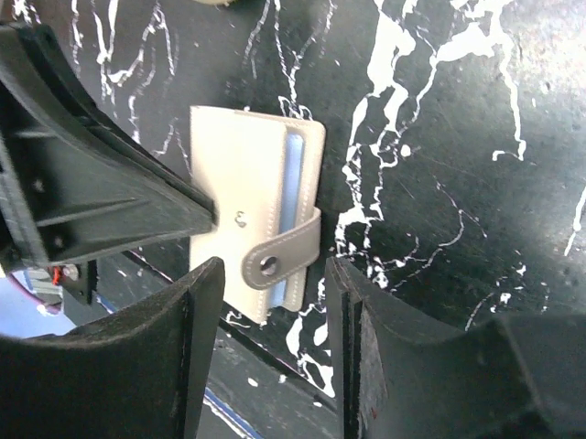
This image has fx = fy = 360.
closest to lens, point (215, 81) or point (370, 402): point (370, 402)
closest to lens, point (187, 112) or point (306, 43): point (306, 43)
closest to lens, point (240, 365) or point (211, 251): point (211, 251)
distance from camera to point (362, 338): 3.4 inches
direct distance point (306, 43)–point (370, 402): 6.1 inches
